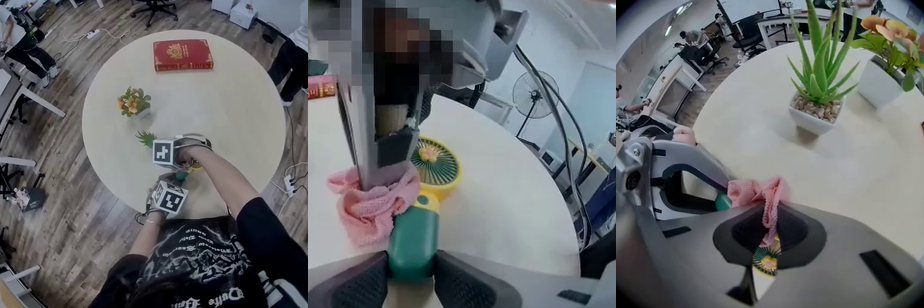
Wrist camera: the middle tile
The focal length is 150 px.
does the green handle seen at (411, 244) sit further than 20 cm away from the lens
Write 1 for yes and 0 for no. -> 0
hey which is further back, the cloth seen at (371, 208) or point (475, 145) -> point (475, 145)
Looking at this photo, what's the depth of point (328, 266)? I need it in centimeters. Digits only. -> 3.8
